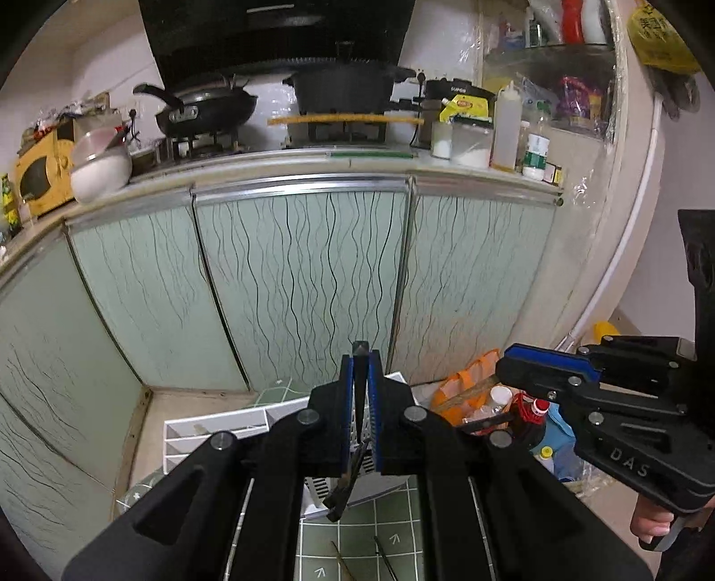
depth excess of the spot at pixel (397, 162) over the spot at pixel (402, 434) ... 429 millimeters
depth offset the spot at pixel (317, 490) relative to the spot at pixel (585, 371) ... 101 millimeters
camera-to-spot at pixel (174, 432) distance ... 192 millimeters
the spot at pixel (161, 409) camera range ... 801 millimeters
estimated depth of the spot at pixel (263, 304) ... 645 millimeters
